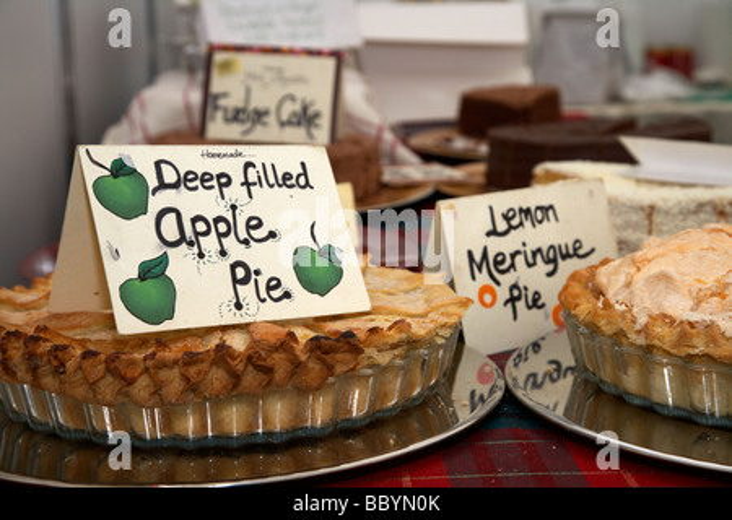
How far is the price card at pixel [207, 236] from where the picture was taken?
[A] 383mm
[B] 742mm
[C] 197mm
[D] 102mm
[B]
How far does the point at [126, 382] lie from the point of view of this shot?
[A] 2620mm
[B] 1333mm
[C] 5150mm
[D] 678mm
[D]
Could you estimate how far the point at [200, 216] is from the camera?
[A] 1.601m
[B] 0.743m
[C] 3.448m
[B]
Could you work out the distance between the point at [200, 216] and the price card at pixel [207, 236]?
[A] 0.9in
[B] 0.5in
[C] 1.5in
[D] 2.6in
[B]
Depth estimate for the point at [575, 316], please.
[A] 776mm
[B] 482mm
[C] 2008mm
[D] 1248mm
[A]
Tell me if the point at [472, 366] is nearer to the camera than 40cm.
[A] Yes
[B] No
[B]
